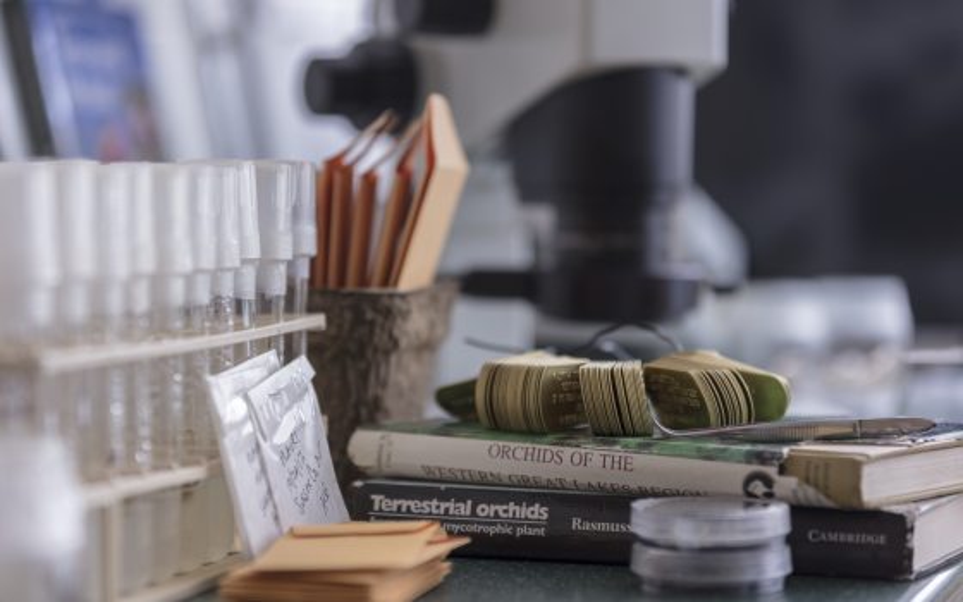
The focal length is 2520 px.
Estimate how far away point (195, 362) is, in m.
0.98
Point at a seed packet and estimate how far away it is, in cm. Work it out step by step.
Location: (245, 451)
Endpoints: (236, 367), (257, 554)
Size in pixels = sqrt((257 - 236)^2 + (554 - 367)^2) = 188 px
Actual size: about 7.3 cm
Distance = focal length * actual size / size in pixels = 2520 * 7.3 / 188 = 97.9 cm
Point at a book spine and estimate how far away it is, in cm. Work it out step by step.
Location: (613, 532)
Endpoints: (355, 506), (912, 552)
Size in pixels = sqrt((912 - 355)^2 + (552 - 506)^2) = 559 px
Actual size: about 22.5 cm
Distance = focal length * actual size / size in pixels = 2520 * 22.5 / 559 = 101.4 cm
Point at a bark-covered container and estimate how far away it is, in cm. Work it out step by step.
Location: (375, 356)
Endpoints: (336, 468), (442, 281)
Size in pixels = sqrt((442 - 336)^2 + (468 - 281)^2) = 215 px
Actual size: about 9.8 cm
Distance = focal length * actual size / size in pixels = 2520 * 9.8 / 215 = 114.9 cm
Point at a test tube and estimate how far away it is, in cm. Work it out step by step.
Location: (169, 368)
Endpoints: (165, 578), (172, 165)
Size in pixels = sqrt((172 - 165)^2 + (578 - 165)^2) = 413 px
Actual size: about 15.7 cm
Distance = focal length * actual size / size in pixels = 2520 * 15.7 / 413 = 95.8 cm
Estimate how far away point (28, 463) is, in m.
0.84
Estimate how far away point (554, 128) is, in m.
1.43
